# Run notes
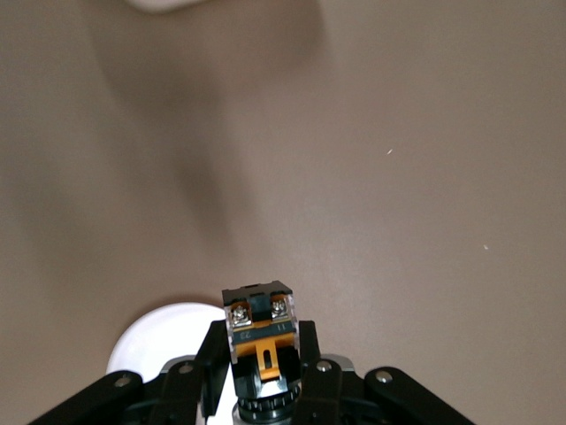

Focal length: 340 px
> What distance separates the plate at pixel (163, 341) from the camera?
About 386 mm.
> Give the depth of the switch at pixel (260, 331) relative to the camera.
About 141 mm.
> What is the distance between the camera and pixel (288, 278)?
About 400 mm.
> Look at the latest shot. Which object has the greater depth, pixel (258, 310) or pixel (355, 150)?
Pixel (355, 150).
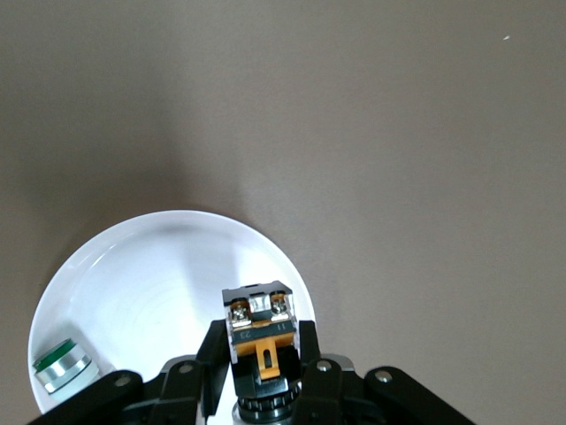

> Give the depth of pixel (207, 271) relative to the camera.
About 233 mm.
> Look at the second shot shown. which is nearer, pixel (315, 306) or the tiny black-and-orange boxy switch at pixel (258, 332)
The tiny black-and-orange boxy switch at pixel (258, 332).
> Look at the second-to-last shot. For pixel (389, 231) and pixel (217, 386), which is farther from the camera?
Pixel (389, 231).
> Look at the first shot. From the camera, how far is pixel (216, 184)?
About 390 mm.
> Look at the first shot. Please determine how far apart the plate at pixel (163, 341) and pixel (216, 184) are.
About 187 mm.
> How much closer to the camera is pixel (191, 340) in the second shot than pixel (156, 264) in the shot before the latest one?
155 mm.
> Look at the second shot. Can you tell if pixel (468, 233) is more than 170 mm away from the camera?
Yes.
